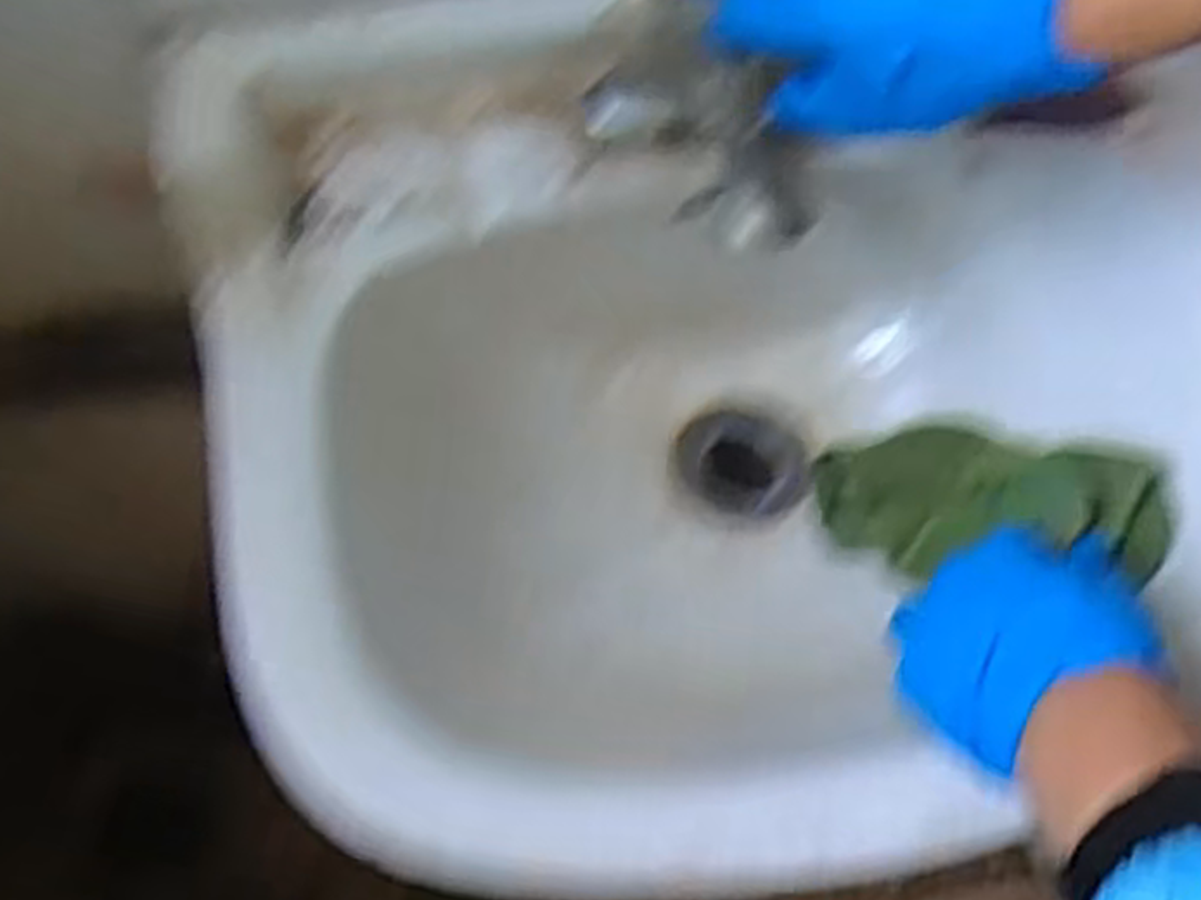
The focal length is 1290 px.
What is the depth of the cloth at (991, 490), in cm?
61.5
